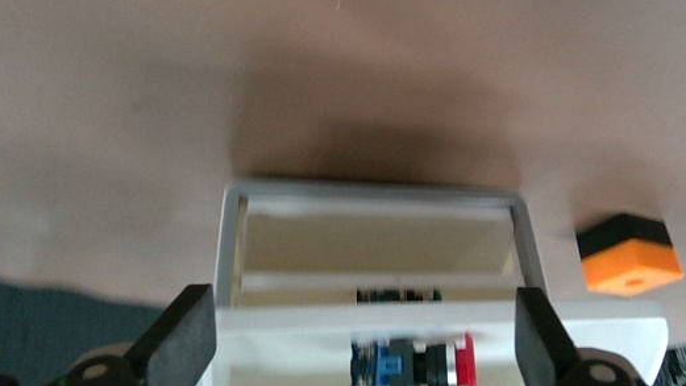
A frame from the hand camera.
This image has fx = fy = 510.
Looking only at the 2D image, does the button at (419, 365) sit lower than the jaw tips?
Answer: Yes
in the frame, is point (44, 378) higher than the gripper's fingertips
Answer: No
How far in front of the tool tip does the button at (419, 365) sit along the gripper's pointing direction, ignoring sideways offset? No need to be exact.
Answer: 0.16 metres
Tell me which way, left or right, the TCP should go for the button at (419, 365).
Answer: Right
